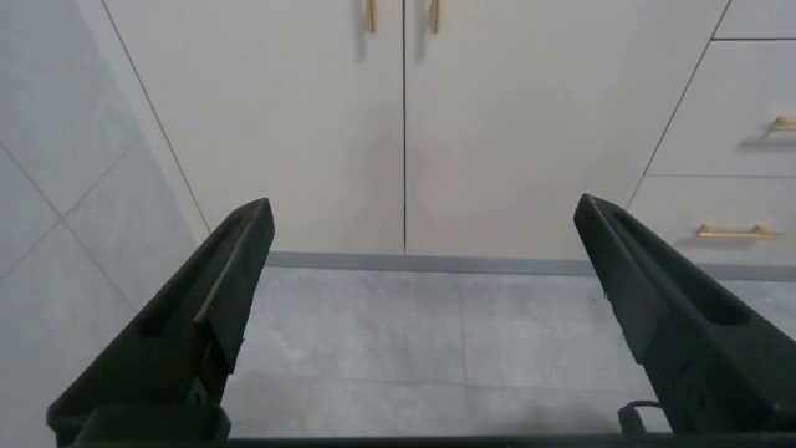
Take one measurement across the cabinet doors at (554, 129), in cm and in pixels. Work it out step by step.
Physical size ≈ 40.3 cm
Edges: (407, 129), (663, 129)
Apparent size = 663 − 407 = 256 px
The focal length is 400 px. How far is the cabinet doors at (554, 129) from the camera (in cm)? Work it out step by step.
Depth = focal length × physical size / apparent size = 400 × 40.3 / 256 = 63.0 cm
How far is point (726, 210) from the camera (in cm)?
73.6
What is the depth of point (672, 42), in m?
0.532
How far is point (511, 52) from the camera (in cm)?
55.1
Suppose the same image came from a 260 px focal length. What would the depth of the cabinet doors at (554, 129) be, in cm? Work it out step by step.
Depth = focal length × physical size / apparent size = 260 × 40.3 / 256 = 40.9 cm
